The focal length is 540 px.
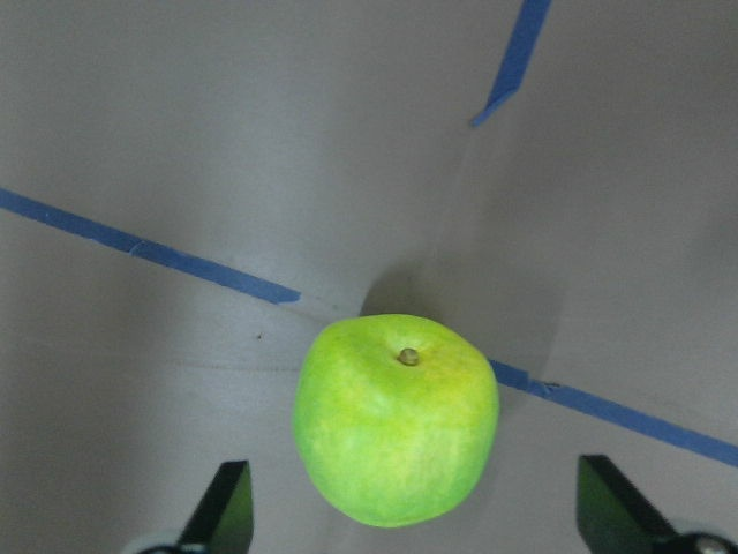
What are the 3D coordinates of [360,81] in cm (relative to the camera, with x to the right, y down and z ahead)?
(-0.5, -8.0, 21.9)

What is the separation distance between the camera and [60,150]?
0.817ft

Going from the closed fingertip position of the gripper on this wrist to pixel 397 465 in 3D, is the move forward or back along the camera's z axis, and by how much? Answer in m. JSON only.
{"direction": "forward", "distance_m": 0.026}

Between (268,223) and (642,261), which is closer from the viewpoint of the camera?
(642,261)

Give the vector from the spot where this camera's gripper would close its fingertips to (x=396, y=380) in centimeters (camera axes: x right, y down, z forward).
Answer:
(-0.3, -2.1, 3.1)

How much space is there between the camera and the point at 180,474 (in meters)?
0.291

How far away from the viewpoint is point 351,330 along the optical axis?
208 millimetres

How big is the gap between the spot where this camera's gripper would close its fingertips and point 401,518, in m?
0.043

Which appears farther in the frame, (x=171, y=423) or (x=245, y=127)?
(x=171, y=423)

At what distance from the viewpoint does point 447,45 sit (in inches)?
8.25

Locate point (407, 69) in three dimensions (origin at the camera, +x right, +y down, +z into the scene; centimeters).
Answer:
(1.4, -8.3, 21.4)

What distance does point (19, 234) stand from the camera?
266 millimetres

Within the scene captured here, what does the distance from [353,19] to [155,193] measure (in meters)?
0.118

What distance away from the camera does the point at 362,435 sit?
188 millimetres

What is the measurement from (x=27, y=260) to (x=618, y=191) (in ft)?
0.914

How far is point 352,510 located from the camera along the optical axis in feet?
0.643

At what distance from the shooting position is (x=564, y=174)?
0.216m

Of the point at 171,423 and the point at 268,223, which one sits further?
the point at 171,423

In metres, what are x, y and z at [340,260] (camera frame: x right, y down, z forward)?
(-0.014, -0.008, 0.241)

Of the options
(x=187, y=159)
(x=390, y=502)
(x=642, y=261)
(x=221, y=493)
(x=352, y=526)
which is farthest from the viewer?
(x=352, y=526)

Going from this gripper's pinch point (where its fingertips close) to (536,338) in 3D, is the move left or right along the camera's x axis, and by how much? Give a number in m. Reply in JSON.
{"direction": "right", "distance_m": 0.061}

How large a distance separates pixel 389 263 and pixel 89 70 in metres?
0.158

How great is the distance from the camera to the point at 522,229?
0.224 metres

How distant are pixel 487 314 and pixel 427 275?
32 millimetres

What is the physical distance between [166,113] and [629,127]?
0.192 meters

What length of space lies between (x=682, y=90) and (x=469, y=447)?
154mm

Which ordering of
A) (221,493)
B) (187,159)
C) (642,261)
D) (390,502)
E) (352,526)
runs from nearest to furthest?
1. (221,493)
2. (390,502)
3. (642,261)
4. (187,159)
5. (352,526)
